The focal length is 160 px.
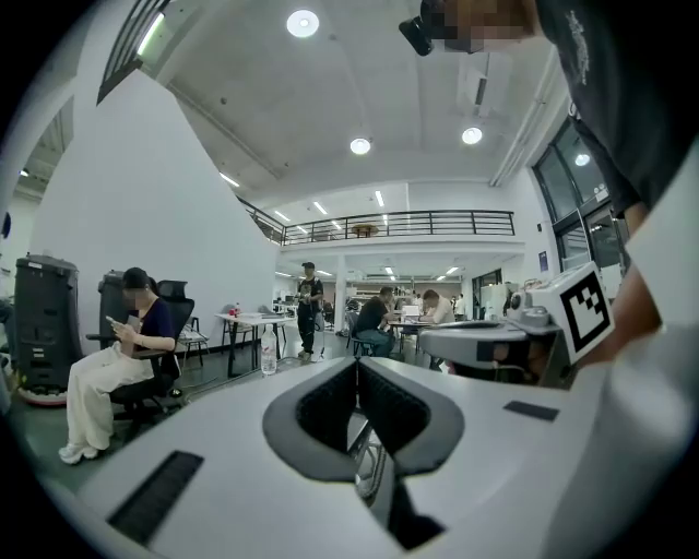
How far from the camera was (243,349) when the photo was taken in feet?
8.004

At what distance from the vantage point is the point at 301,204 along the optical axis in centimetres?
721.0

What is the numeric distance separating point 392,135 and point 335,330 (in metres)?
5.921

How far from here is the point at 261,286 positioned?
3.154m

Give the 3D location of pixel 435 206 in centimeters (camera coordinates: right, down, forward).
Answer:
(255.3, -223.0, 450.9)

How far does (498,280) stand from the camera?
481.7cm

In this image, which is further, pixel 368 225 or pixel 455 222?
pixel 368 225

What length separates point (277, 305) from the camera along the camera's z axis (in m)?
8.398

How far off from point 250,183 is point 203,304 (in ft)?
21.157

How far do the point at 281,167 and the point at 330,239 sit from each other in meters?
3.495

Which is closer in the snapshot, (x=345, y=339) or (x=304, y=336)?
(x=304, y=336)

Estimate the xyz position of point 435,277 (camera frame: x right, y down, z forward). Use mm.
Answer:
(3502, -68, 6504)

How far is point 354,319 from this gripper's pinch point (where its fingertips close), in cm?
240.5

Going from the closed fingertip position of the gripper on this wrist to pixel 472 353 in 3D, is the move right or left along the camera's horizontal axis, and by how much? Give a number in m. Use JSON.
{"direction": "right", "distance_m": 0.099}

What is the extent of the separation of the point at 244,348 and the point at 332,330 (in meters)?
3.008

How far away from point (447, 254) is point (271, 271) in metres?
4.609

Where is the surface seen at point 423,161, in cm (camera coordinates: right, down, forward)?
(223.0, -371.4, 427.5)

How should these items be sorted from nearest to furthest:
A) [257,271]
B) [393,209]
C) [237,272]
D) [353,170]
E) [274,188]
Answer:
[237,272] → [257,271] → [353,170] → [274,188] → [393,209]

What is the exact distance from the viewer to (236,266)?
2.519 m

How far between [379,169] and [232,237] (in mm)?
4710

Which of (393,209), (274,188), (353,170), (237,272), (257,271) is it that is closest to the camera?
(237,272)

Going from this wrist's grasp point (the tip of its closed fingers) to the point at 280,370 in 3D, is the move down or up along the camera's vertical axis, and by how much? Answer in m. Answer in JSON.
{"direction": "down", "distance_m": 0.389}

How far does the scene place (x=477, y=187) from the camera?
13.300 feet

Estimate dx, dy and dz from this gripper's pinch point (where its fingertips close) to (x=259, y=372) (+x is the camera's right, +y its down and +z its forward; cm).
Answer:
(-43.6, 38.1, 53.7)

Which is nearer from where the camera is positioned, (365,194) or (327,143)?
(327,143)

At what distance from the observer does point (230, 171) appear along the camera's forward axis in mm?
5051

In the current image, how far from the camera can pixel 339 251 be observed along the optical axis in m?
4.833
